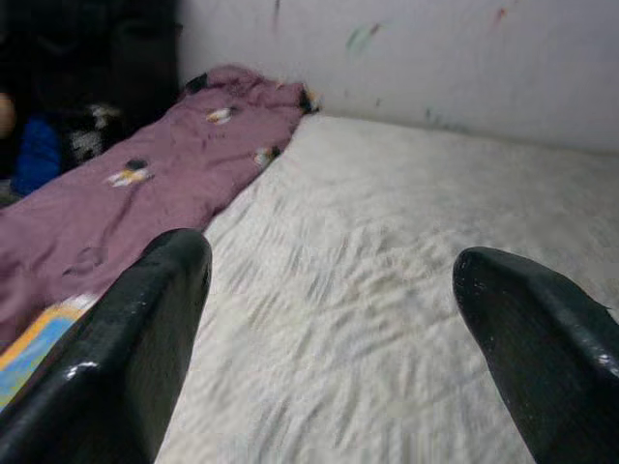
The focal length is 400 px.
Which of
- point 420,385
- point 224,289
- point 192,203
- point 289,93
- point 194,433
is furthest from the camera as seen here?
point 289,93

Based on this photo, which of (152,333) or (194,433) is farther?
(194,433)

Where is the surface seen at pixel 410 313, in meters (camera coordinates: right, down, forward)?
(0.153, 0.128, 0.608)

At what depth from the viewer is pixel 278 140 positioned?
3.718ft

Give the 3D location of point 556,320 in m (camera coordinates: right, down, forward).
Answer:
(0.040, 0.015, 0.064)

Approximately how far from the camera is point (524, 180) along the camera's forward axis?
1.09 m

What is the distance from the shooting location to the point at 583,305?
0.215 ft

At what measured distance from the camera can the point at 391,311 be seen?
0.61m

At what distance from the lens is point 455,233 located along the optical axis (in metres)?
0.82

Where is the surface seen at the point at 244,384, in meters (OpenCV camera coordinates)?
(-0.083, 0.190, 0.485)

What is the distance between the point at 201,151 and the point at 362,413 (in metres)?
0.78

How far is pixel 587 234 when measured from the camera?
862 mm

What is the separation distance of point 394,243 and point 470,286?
69.1 cm

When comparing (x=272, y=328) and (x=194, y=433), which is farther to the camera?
(x=272, y=328)

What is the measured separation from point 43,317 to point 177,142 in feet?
2.15

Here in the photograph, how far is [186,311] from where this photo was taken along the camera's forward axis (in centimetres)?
8.4

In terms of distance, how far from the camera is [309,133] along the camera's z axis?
1.27 metres

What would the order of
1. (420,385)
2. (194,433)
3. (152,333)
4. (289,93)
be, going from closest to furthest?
(152,333) → (194,433) → (420,385) → (289,93)

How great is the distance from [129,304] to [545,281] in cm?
7.3

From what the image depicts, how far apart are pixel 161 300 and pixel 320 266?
628 millimetres

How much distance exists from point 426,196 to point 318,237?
0.33m

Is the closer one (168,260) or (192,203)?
(168,260)

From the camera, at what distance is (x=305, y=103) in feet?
4.62
